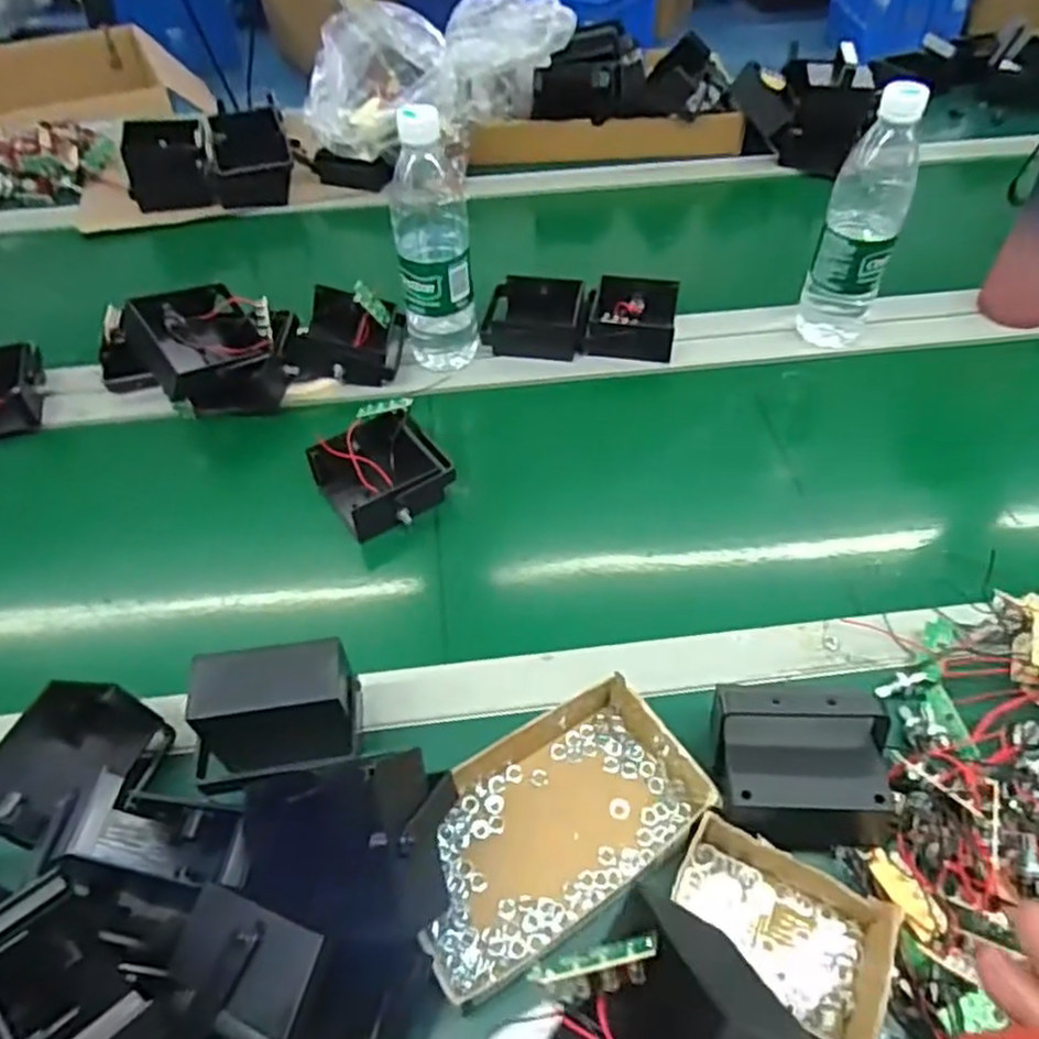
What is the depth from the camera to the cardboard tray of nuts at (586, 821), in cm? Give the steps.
Edges: (422, 947), (680, 742)
Actual size parallel to the image plane ≈ 19.2 cm
Apparent size = sqrt((680 - 422)^2 + (947 - 742)^2) = 330 px
Focal length ≈ 760 px
Depth = focal length * actual size / apparent size = 760 * 19.2 / 330 = 44.2 cm
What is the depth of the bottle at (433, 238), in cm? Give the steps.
Edges: (416, 103), (446, 373)
Actual size parallel to the image plane ≈ 23.9 cm
Apparent size = sqrt((446 - 416)^2 + (373 - 103)^2) = 272 px
Depth = focal length * actual size / apparent size = 760 * 23.9 / 272 = 66.8 cm
